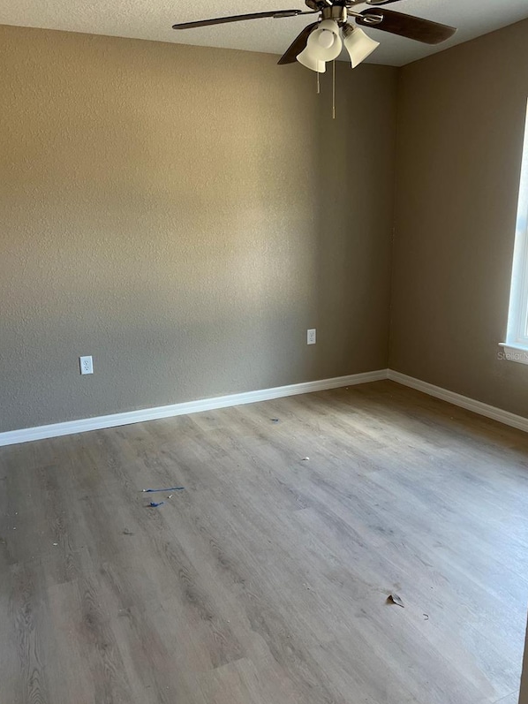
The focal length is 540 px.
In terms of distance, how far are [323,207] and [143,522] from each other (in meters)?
2.71

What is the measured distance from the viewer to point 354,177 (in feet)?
13.8

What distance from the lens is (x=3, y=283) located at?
3224 mm

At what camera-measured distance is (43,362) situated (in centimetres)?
341

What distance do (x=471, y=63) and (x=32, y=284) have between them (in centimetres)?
315

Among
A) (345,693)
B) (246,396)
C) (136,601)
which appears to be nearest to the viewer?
(345,693)

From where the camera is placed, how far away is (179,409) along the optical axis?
3873 millimetres

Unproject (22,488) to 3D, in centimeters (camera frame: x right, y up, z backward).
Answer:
(-127, -72, -280)

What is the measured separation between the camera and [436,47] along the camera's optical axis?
12.1ft

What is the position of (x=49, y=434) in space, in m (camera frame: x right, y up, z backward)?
(-1.39, -0.53, -3.47)

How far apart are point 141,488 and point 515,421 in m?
2.41

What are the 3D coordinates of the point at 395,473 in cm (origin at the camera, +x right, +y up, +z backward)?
(72, -66, -295)

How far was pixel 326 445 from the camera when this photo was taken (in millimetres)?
3312

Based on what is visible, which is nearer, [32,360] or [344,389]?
[32,360]

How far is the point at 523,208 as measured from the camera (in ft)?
11.1

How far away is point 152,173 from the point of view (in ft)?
11.5

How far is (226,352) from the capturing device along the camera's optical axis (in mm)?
3982

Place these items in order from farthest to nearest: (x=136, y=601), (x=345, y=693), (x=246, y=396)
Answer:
1. (x=246, y=396)
2. (x=136, y=601)
3. (x=345, y=693)

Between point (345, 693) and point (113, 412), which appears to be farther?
point (113, 412)

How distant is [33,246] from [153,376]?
3.74ft

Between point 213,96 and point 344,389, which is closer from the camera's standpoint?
point 213,96

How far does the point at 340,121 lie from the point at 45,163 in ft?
7.05

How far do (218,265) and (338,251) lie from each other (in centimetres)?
103
